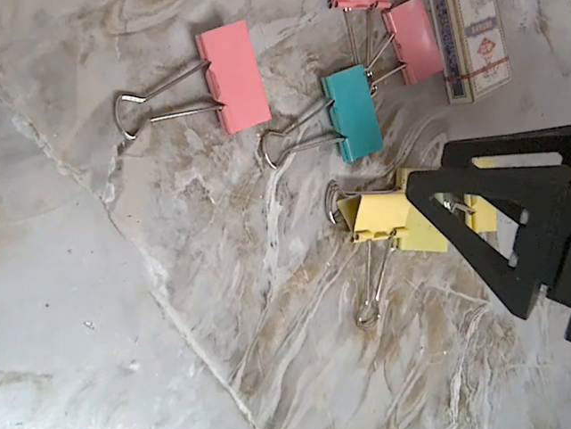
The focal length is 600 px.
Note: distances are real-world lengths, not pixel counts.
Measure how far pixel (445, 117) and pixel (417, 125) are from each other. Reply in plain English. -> The Euclidean distance from pixel (445, 117) to pixel (417, 125) measures 0.035 meters.
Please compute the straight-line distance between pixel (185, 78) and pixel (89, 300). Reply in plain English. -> The distance from pixel (185, 78) to pixel (89, 300) is 0.110 meters.
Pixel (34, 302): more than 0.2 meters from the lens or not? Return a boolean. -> True
